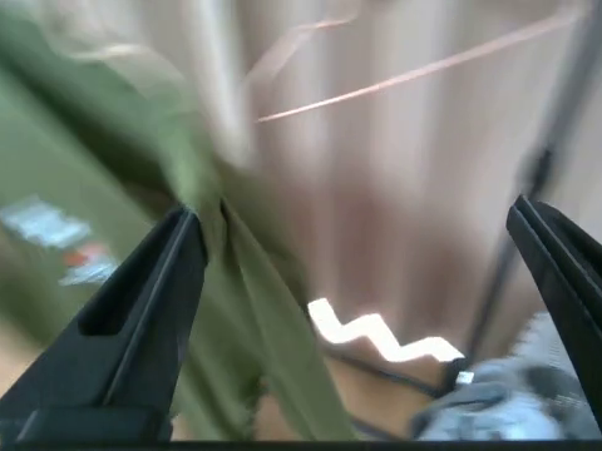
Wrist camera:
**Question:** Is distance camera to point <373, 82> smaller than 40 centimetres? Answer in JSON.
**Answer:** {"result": false}

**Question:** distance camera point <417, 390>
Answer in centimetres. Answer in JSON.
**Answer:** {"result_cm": 100.8}

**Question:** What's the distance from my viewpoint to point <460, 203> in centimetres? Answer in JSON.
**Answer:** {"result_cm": 73.6}

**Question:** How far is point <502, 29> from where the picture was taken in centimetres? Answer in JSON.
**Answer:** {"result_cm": 52.2}

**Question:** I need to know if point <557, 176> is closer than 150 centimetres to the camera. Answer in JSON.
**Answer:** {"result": true}

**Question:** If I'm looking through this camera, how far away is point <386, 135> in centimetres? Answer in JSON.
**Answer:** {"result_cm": 70.7}

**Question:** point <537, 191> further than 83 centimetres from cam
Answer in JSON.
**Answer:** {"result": false}

